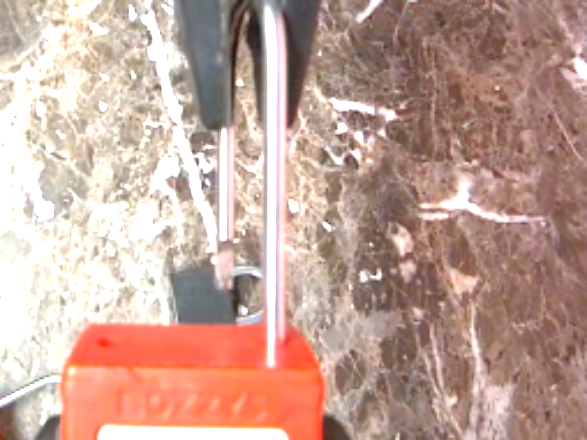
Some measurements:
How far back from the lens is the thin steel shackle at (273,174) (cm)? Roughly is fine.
9
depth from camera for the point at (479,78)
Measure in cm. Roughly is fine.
34
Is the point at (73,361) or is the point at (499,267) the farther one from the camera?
point at (499,267)
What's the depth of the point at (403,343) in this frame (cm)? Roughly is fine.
30
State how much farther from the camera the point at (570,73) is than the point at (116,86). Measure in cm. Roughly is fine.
8
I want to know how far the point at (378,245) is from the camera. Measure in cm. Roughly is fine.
31
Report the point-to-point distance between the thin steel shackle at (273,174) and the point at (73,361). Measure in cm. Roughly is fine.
4
